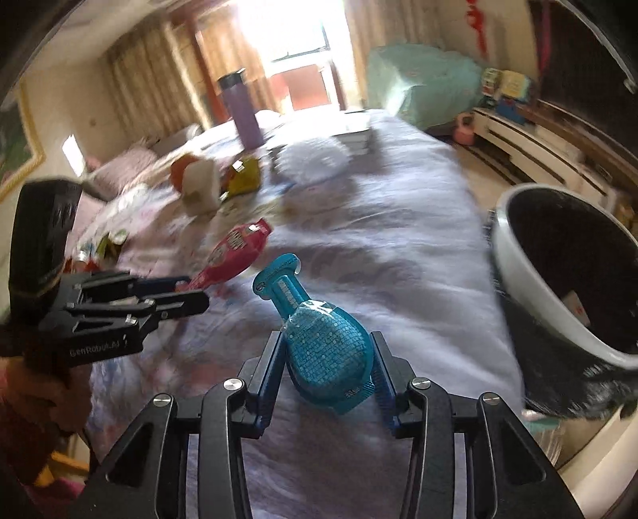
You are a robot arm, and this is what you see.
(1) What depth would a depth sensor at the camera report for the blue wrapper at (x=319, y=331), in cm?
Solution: approx. 9.7 cm
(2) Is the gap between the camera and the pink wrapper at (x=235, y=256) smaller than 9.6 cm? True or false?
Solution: false
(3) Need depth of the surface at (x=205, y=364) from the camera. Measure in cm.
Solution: approx. 13.6 cm
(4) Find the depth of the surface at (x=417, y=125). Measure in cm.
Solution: approx. 127.3 cm
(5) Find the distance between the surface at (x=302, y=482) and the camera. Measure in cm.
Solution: approx. 8.2 cm
